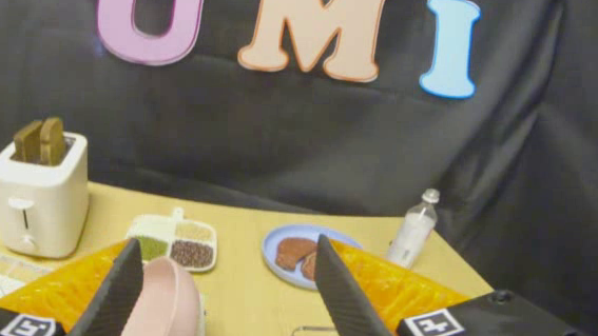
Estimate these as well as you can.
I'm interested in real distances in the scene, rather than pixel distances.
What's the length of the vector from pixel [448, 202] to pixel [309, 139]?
Roughly 50.4 cm.
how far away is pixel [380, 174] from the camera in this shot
Roughly 92.3 cm.
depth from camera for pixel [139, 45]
Roughly 71.1 cm.
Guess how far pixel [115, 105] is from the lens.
Roughly 76.2 cm.
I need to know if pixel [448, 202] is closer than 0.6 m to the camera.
No.
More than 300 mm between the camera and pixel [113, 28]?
Yes.
